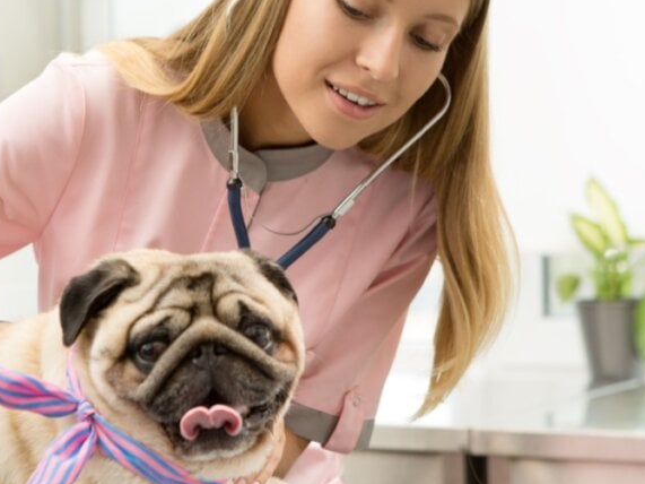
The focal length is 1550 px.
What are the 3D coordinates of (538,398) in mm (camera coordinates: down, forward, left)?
(277, 2771, -381)

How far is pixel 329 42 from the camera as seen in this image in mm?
1424

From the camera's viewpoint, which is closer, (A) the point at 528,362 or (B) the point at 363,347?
(B) the point at 363,347

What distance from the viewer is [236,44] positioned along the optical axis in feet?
5.00

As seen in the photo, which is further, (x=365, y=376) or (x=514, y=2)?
(x=514, y=2)

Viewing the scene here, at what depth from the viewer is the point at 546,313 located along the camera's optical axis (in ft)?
10.5

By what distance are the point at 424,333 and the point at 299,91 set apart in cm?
182

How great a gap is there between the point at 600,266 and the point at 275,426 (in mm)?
1806

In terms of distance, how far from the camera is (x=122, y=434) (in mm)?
1133

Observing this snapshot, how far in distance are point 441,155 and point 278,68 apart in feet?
0.69

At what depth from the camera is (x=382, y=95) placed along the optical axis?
142 centimetres

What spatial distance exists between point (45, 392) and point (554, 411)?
5.19 feet

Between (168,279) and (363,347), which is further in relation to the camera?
(363,347)

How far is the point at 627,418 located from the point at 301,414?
968 mm

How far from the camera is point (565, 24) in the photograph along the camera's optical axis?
2.97m

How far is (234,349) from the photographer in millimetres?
1111

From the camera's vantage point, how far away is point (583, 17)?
2.96 meters

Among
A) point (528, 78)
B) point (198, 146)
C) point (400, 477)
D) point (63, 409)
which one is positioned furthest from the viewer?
point (528, 78)

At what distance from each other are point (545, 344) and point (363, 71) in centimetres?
185

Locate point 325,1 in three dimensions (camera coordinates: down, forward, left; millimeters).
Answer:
(-222, 1428, -3)

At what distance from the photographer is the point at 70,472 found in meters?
1.10

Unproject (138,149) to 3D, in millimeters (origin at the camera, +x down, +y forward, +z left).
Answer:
(-94, 1564, 187)

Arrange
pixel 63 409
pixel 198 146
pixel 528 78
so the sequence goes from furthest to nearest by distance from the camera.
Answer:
pixel 528 78, pixel 198 146, pixel 63 409
